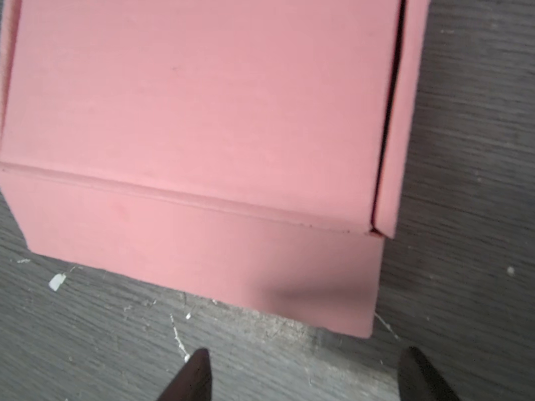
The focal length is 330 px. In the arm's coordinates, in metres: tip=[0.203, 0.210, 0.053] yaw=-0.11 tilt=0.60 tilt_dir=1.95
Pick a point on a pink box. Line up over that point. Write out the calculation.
Pink box: at (217, 5)
Spot straight below the gripper: (323, 335)
Offset right in the picture ≈ -0.028 m
Offset up in the picture ≈ 0.101 m
Picture right, in the arm's axes = (cos(yaw), sin(yaw)) = (cos(-0.11), sin(-0.11)) = (0.994, -0.110)
Picture up, in the arm's axes = (-sin(yaw), cos(yaw)) = (0.110, 0.994)
Move = offset right * picture right + offset up * picture up = -0.028 * (0.994, -0.110) + 0.101 * (0.110, 0.994) = (-0.017, 0.103) m
Target = tip + move = (0.203, 0.210) + (-0.017, 0.103) = (0.186, 0.313) m
Length of the move = sqrt((-0.017)^2 + 0.103^2) = 0.104 m
Lined up before moving (within 0.02 m)? 0.104 >= 0.02, so no
